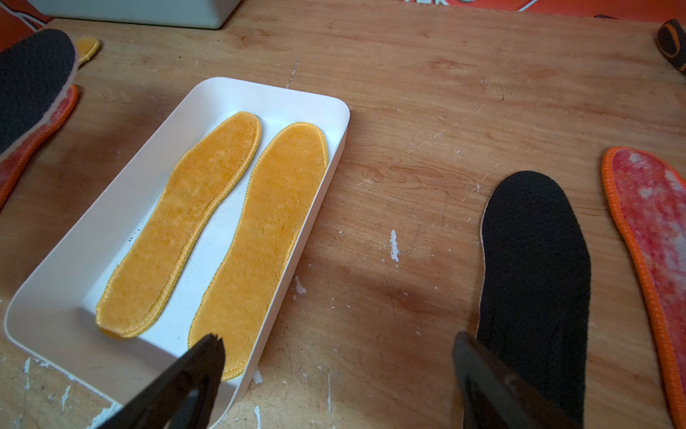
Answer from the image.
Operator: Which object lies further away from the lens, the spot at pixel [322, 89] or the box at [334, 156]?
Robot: The spot at pixel [322, 89]
